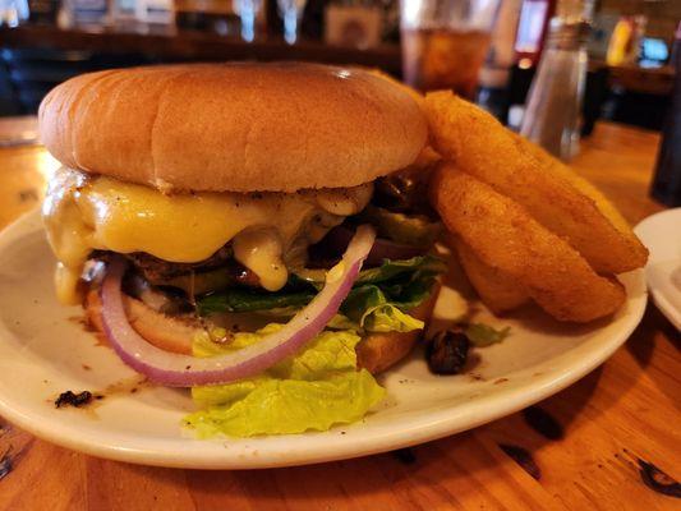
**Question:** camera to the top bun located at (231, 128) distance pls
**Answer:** about 219 millimetres

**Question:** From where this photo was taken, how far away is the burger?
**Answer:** about 240 millimetres

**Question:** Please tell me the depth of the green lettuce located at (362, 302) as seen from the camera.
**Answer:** about 245 millimetres

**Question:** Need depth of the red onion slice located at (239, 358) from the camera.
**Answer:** about 220 millimetres

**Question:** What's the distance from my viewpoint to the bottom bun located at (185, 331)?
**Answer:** about 239 millimetres

